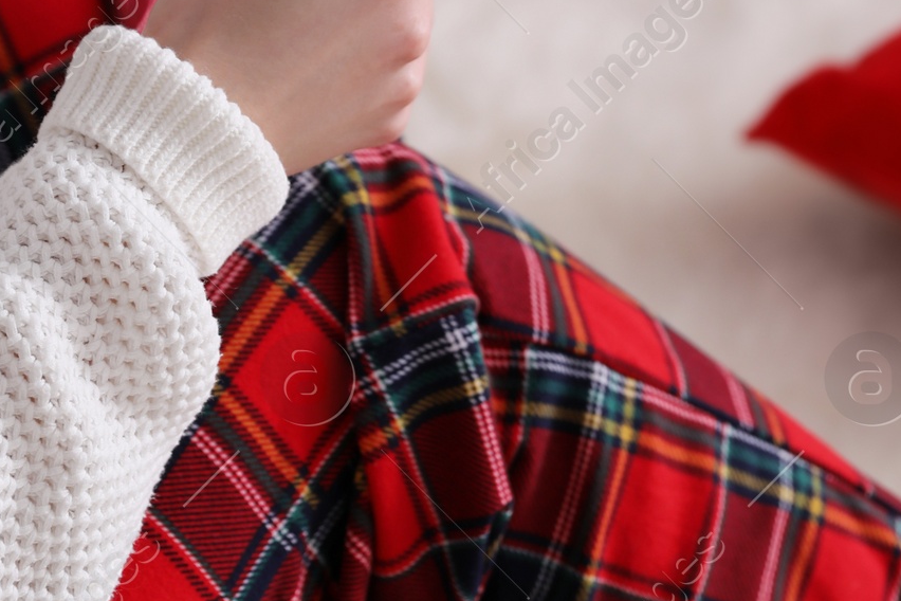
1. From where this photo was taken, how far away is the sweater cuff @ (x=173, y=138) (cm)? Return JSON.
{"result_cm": 84.3}
